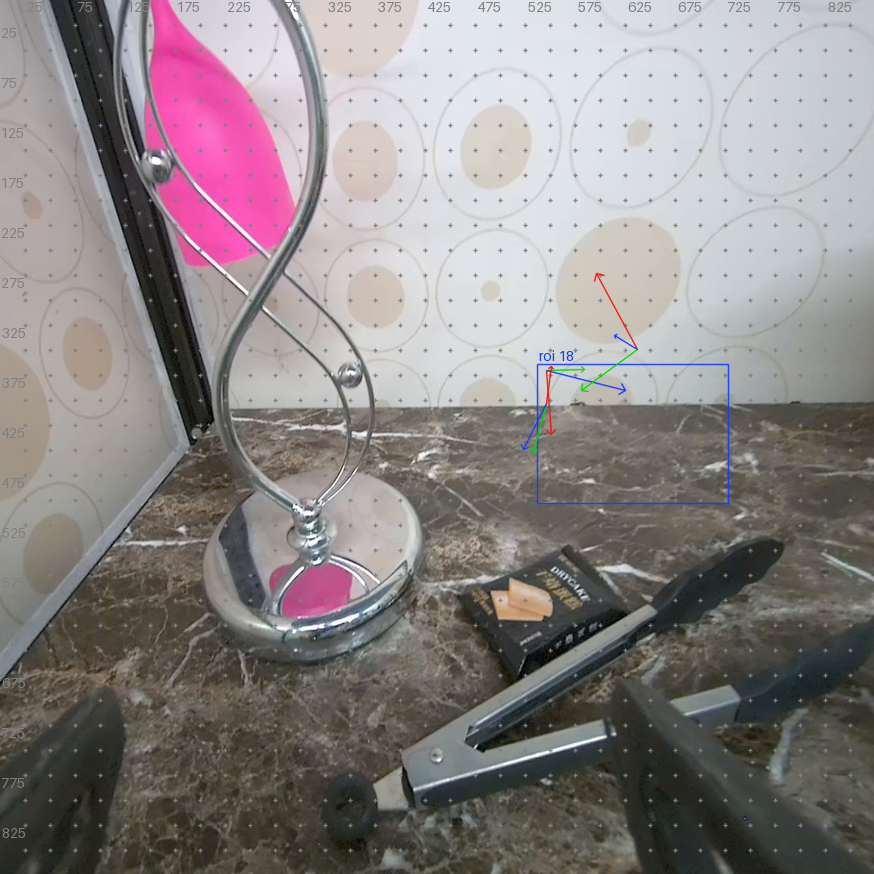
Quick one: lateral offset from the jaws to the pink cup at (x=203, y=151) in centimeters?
9.2cm left, roughly.
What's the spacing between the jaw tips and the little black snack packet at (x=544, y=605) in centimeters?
19.6cm from the fingertips.
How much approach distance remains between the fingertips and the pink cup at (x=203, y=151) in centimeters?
25.4cm or so.
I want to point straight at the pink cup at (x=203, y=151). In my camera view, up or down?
That's a move up.
